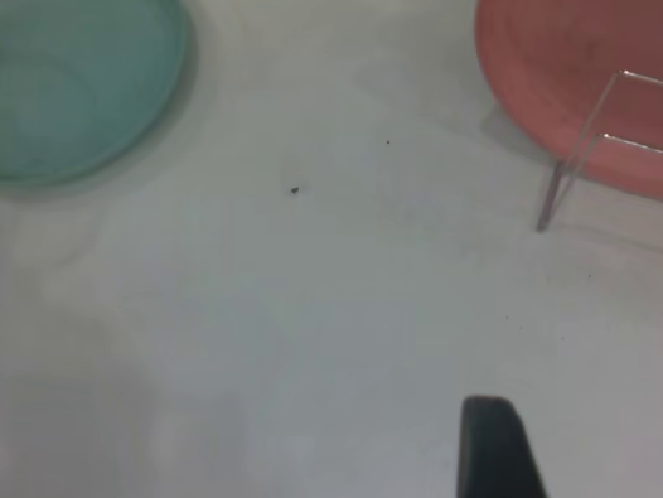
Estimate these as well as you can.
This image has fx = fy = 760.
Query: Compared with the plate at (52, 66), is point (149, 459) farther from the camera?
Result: No
